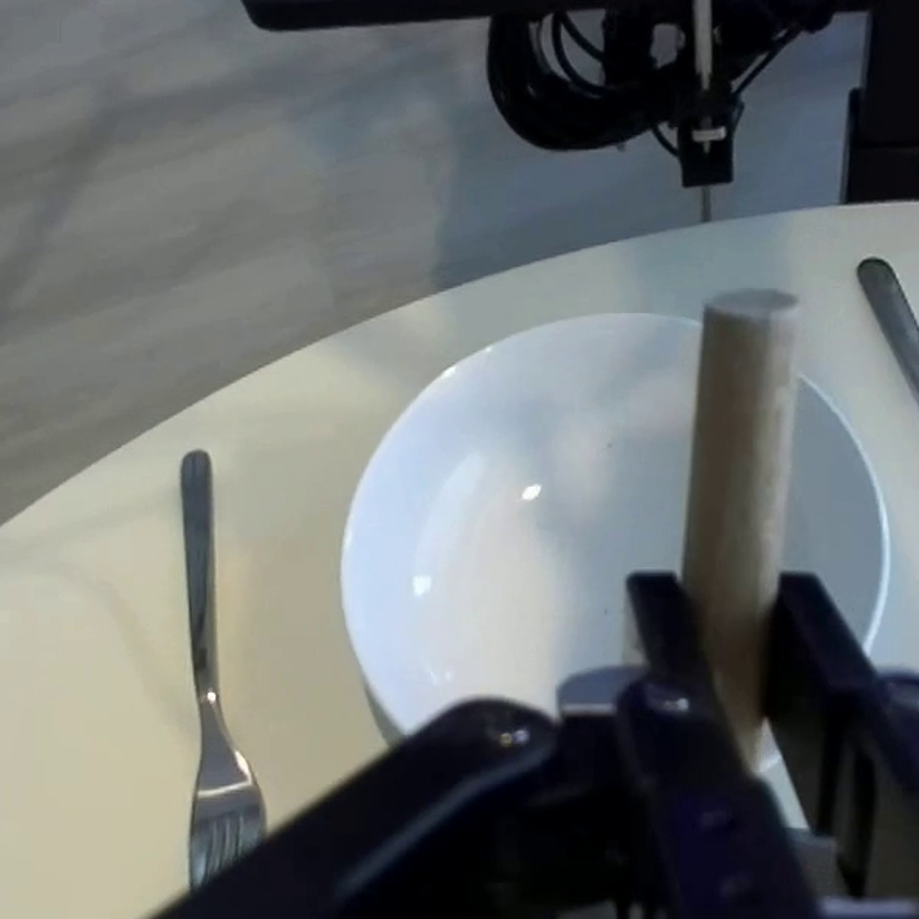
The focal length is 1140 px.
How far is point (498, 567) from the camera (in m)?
0.411
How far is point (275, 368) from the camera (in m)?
0.495
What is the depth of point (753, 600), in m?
0.157
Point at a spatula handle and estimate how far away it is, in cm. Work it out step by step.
Position in the image: (743, 448)
Opposite edges: (685, 519), (785, 529)
Apparent size = √((785 − 685)² + (529 − 519)²) = 100 px
Actual size ≈ 1.4 cm
Depth = focal length × actual size ÷ apparent size = 1140 × 1.4 ÷ 100 = 16.0 cm
